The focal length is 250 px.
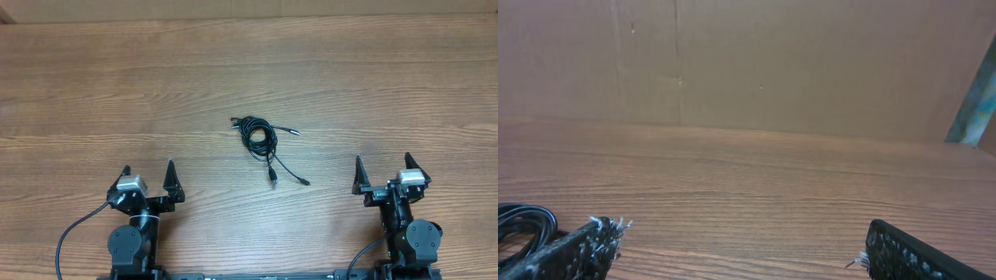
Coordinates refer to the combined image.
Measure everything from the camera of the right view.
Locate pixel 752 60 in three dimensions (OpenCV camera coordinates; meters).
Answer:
(0.016, -0.177, 0.570)

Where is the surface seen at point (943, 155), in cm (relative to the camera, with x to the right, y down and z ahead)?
(44.2, 3.9, 55.7)

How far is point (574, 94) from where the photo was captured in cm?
61.9

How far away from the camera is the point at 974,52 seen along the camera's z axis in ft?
1.786

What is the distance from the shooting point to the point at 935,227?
1.171ft

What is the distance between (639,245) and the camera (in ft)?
1.004

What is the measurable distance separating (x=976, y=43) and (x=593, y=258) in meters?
0.751

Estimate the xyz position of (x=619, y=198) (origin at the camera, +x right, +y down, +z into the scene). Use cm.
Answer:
(-19.1, 9.0, 38.2)

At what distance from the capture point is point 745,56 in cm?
56.7

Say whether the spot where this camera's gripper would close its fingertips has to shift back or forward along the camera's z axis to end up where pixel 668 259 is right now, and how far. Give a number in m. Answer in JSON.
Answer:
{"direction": "forward", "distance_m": 0.195}

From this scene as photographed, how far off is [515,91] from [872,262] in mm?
830

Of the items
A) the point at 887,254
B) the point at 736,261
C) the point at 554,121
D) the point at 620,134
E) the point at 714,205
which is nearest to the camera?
the point at 887,254

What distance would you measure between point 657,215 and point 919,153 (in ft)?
1.845

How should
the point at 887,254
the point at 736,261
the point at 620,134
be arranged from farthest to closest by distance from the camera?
the point at 620,134 > the point at 736,261 > the point at 887,254

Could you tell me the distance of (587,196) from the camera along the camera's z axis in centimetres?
38.1

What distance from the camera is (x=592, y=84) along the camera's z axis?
1.995ft

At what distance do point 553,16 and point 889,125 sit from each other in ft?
2.673

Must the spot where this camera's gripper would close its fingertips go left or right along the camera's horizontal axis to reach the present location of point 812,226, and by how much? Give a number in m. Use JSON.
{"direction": "right", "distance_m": 0.093}

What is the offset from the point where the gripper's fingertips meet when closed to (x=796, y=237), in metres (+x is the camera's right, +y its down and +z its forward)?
(0.067, 0.094, 0.234)

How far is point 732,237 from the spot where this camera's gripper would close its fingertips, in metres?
0.247

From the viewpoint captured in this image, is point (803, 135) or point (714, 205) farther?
point (803, 135)

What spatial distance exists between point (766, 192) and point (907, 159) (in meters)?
0.338

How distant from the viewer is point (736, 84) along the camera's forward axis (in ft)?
1.950

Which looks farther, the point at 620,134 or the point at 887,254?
the point at 620,134

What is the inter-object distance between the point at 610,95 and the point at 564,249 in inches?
24.89

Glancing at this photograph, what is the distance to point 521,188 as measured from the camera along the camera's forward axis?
0.391 metres

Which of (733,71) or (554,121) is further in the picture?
(554,121)
